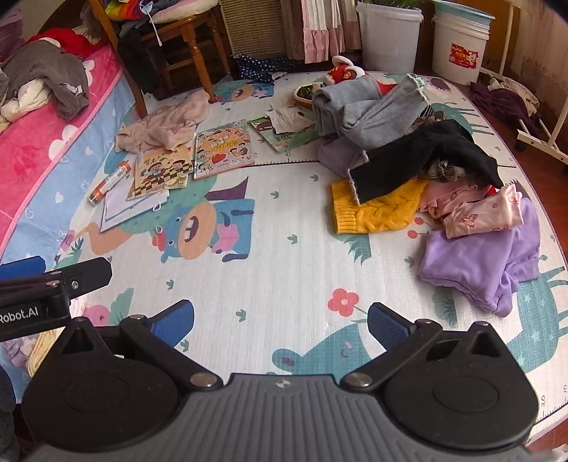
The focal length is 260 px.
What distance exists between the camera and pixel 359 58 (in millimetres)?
1080

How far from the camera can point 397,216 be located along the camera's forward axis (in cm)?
52.4

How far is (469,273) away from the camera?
0.390 meters

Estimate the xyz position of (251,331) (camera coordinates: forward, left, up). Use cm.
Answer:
(47.1, 5.7, -17.0)

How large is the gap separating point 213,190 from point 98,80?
73.2cm

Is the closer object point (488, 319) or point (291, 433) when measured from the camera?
point (291, 433)

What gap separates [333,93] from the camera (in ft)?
1.695

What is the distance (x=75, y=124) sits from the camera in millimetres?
645

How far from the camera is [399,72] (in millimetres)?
981

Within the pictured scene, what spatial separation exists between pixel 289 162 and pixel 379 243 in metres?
0.338

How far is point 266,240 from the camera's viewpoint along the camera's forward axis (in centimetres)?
57.6

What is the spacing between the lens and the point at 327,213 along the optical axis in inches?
23.30

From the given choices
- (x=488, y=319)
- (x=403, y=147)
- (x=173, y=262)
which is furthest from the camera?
(x=173, y=262)

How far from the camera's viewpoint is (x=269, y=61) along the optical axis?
3.573ft

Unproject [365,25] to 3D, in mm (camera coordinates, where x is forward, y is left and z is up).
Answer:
(860, -381, 983)

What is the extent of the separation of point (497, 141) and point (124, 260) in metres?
1.271

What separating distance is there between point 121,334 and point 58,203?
0.879 meters

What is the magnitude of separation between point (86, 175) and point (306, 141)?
2.592 ft

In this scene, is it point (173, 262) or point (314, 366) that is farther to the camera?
point (173, 262)

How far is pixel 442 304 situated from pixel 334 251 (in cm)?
25.1

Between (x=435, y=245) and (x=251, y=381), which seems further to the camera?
(x=435, y=245)

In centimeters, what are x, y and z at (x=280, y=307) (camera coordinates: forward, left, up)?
(48.9, 0.2, -12.7)

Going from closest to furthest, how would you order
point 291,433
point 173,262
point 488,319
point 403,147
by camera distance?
point 291,433 < point 488,319 < point 403,147 < point 173,262
